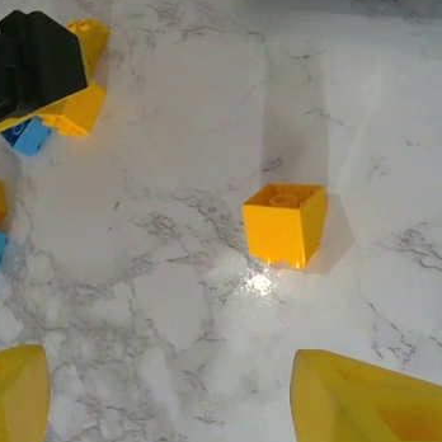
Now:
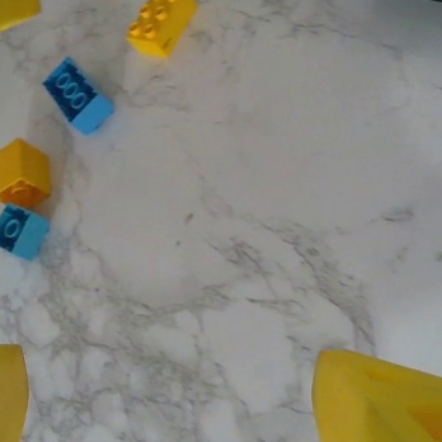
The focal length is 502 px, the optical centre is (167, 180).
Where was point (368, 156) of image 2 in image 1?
[247, 123]
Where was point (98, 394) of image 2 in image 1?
[57, 370]
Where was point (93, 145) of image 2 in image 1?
[36, 164]
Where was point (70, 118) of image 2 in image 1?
[12, 143]
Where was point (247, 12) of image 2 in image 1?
[147, 28]
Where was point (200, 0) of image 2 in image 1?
[111, 26]
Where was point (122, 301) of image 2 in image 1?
[70, 287]
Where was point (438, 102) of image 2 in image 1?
[293, 69]
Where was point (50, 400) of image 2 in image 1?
hidden
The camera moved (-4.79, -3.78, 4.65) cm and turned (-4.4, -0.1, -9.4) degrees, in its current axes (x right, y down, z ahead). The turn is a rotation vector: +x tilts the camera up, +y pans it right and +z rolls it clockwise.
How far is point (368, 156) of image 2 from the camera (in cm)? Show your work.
Match in image 1: (247, 123)
Lens distortion: small
With the camera's turn undone = (247, 123) rotated by (4.4, 0.1, 9.4) degrees = (260, 98)
Disparity in x = 260 − 368 = -108 px
Pixels from centre = 260 − 167 = 93 px
Depth = (focal length × move right − pixels from centre × move ahead) ÷ disparity = (502 × (-4.79) − 93 × 4.65) ÷ (-108) = (-2404.58 − 432.45) ÷ (-108) = -2837.03 ÷ (-108) = 26.3 cm
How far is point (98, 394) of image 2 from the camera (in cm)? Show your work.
Match in image 1: (57, 370)
Lens distortion: small
With the camera's turn undone = (57, 370) rotated by (4.4, 0.1, 9.4) degrees = (35, 307)
Disparity in y = 307 − 394 = -87 px
Pixels from centre = 307 − 180 = 127 px
Depth = (focal length × move down − pixels from centre × move ahead) ÷ disparity = (502 × (-3.78) − 127 × 4.65) ÷ (-87) = (-1897.56 − 590.55) ÷ (-87) = -2488.11 ÷ (-87) = 28.6 cm
